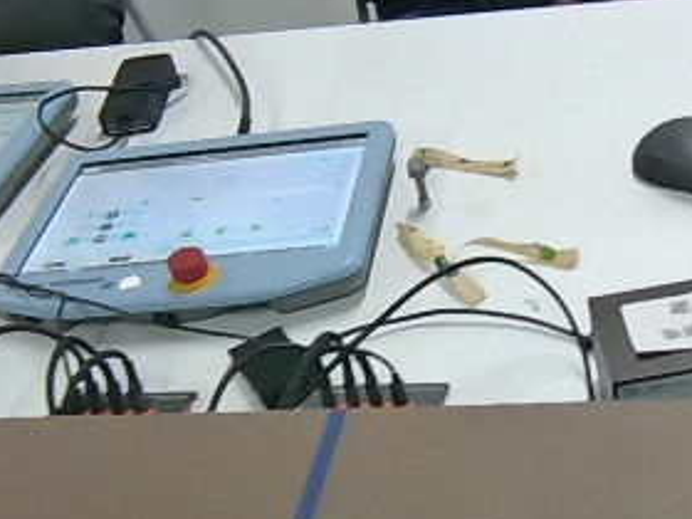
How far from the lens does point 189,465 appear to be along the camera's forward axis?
0.59 meters

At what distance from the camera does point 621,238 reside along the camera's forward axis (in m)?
0.83

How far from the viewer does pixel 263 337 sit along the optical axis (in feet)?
2.68

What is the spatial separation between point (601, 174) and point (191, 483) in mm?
465

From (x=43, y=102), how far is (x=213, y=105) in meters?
0.15

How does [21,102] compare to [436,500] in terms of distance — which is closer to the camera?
[436,500]

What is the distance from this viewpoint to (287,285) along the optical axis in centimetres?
83.0

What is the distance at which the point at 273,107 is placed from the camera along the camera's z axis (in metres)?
1.12

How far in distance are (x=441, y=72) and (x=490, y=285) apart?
344 millimetres

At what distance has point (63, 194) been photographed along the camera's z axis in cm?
101.1

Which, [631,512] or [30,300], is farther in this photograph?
[30,300]

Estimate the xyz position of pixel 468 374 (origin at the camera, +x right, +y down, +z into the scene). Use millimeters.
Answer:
(81, 76, 756)

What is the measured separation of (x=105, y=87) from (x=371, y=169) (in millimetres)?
357

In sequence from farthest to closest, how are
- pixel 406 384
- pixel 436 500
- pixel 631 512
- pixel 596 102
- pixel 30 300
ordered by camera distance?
1. pixel 596 102
2. pixel 30 300
3. pixel 406 384
4. pixel 436 500
5. pixel 631 512

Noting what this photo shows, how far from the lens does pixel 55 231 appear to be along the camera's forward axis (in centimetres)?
96.8

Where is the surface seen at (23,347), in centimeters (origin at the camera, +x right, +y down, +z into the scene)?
(-23.9, 6.7, 89.8)

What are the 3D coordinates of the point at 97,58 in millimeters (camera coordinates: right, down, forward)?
(-259, -211, 1283)

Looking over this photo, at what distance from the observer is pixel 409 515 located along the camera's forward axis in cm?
53.1

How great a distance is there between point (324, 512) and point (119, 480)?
0.12m

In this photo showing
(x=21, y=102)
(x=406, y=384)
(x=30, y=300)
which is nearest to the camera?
(x=406, y=384)

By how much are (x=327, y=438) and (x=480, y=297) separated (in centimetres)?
26.0

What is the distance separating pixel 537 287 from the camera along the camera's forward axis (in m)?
0.81

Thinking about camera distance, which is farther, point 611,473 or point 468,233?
point 468,233
